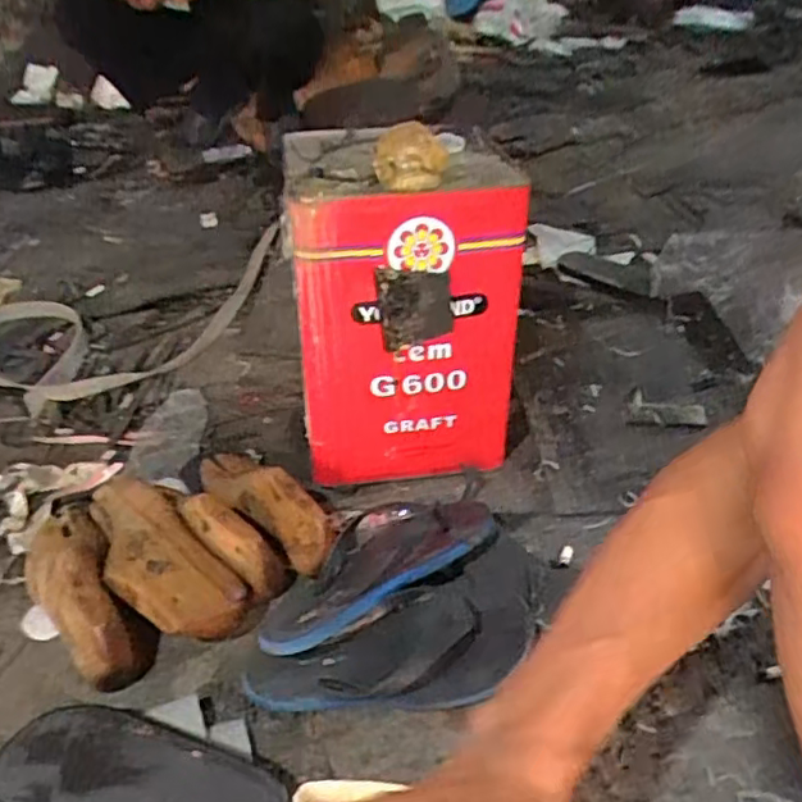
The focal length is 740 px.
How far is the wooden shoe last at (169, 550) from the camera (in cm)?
74.7
